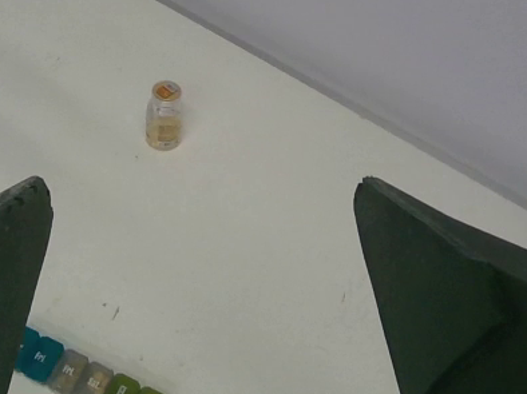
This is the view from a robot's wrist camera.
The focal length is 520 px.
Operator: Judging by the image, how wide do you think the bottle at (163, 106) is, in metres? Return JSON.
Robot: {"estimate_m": 0.045}
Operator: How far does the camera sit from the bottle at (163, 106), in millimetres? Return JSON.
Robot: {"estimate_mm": 670}
